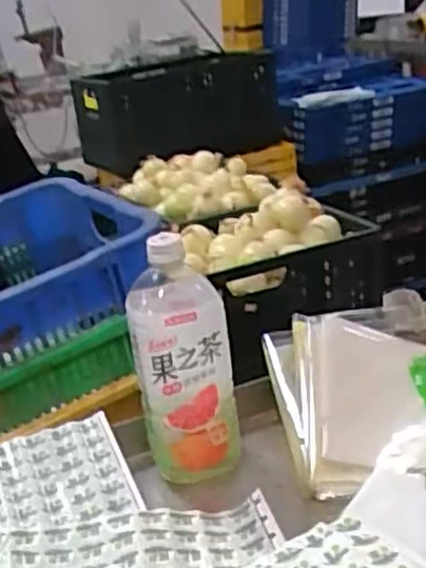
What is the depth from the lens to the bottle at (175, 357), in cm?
66.6
